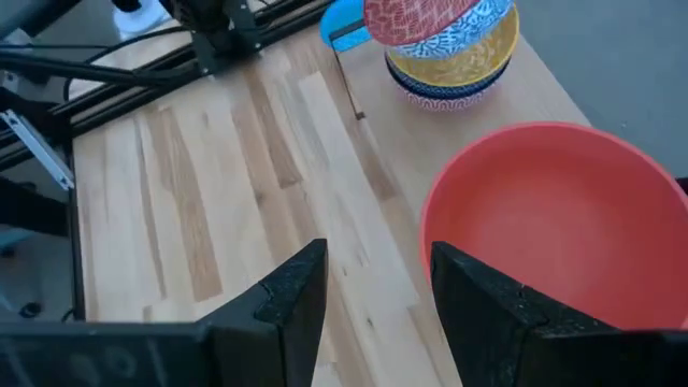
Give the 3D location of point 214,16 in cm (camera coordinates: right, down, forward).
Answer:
(-23.4, -31.4, 60.5)

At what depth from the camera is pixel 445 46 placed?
0.26 meters

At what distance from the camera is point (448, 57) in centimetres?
27.6

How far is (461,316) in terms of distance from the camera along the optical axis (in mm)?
84

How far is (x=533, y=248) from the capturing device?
0.26 metres

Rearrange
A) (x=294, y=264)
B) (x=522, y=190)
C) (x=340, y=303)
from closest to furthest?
(x=294, y=264) < (x=522, y=190) < (x=340, y=303)

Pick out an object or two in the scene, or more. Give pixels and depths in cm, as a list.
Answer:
- red bowl [559, 227]: 24.9 cm

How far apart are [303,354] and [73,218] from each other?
73.2 cm

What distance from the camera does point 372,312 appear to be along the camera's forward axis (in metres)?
0.47

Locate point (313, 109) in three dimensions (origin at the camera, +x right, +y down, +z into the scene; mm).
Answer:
(-60, -149, 600)

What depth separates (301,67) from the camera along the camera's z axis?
63.6 cm

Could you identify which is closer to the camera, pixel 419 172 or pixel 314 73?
pixel 419 172

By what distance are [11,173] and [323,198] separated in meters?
0.66

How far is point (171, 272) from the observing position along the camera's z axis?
0.55m

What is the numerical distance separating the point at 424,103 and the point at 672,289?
23.8 cm

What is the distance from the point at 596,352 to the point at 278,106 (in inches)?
24.32

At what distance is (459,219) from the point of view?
25.6 centimetres

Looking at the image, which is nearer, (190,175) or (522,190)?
(522,190)
